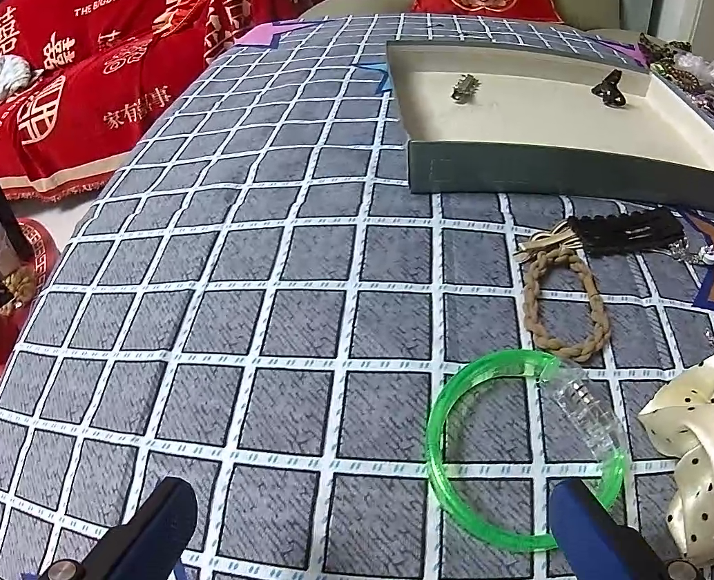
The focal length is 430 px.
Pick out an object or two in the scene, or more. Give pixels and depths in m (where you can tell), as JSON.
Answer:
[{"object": "green bangle", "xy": [519, 447]}, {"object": "grey tray", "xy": [575, 172], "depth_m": 0.223}, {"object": "braided brown bracelet", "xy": [564, 308]}, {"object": "black comb", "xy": [623, 228], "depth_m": 0.209}]

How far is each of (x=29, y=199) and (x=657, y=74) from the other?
6.793ft

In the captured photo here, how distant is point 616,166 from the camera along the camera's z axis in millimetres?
215

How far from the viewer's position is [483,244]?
0.699ft

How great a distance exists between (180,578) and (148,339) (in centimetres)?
11.5

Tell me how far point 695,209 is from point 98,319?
1.284ft

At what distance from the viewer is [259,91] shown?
1.241ft

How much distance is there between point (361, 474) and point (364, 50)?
17.84 inches

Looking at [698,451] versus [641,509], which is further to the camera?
[641,509]

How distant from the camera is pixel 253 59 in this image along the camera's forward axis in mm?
454

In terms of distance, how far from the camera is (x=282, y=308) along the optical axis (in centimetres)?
19.6

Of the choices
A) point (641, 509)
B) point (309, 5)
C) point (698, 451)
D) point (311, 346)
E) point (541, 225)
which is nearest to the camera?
point (698, 451)

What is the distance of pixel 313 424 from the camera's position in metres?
0.157

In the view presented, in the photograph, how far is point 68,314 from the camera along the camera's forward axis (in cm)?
20.8

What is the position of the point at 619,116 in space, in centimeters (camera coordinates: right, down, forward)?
(23.5, -17.1, 31.6)

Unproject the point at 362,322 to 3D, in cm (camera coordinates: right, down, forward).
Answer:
(0.2, 1.4, 18.7)

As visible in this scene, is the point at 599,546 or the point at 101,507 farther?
the point at 101,507

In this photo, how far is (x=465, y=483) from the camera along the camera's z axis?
13.6cm
